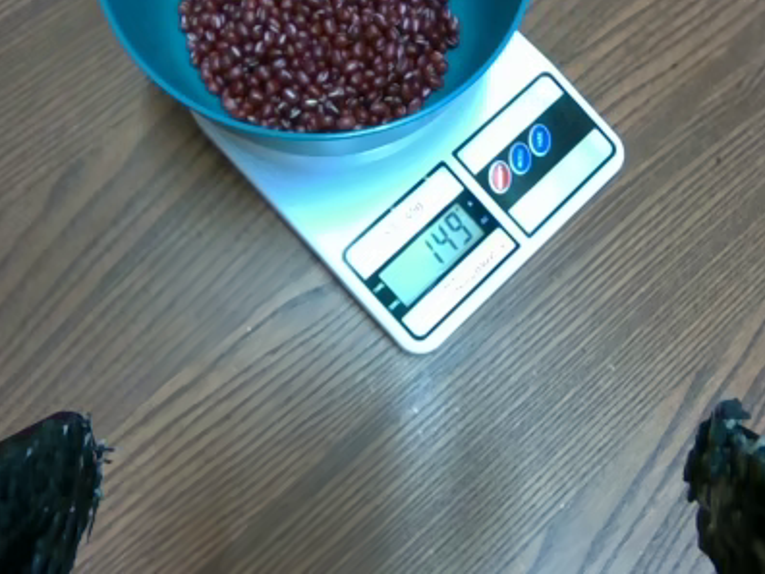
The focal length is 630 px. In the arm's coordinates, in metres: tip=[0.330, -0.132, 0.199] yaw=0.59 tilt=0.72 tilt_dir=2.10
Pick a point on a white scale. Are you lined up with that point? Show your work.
White scale: at (425, 215)
Going straight down, the gripper lands at: (377, 416)
Gap right in the picture ~ 0.020 m
Gap up in the picture ~ 0.093 m
Picture right, in the arm's axes = (cos(yaw), sin(yaw)) = (cos(0.59), sin(0.59)) = (0.831, 0.556)
Picture up, in the arm's axes = (-sin(yaw), cos(yaw)) = (-0.556, 0.831)
Move = gap right * picture right + gap up * picture up = 0.020 * (0.831, 0.556) + 0.093 * (-0.556, 0.831) = (-0.035, 0.088) m
Goal = tip + move = (0.330, -0.132) + (-0.035, 0.088) = (0.295, -0.044) m
Distance to move = sqrt((-0.035)**2 + 0.088**2) = 0.095 m
Lined up (within 0.02 m)? 0.095 >= 0.02, so no
